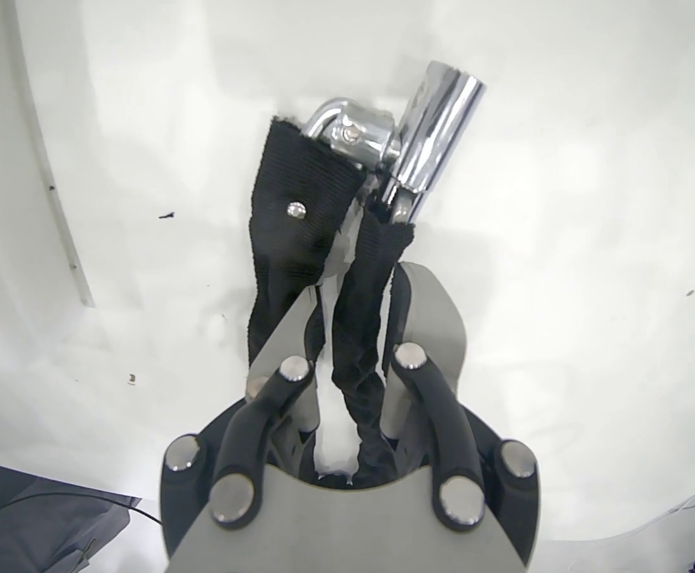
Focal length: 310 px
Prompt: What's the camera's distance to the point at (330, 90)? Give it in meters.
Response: It's 0.10m away.

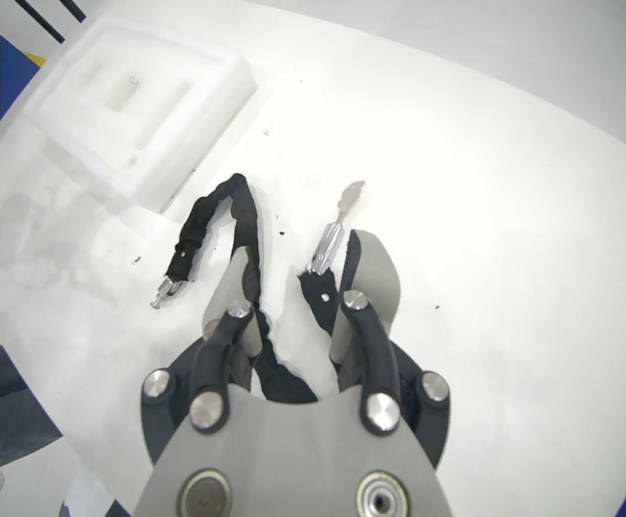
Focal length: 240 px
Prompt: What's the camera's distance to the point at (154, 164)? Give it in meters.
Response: It's 0.24m away.

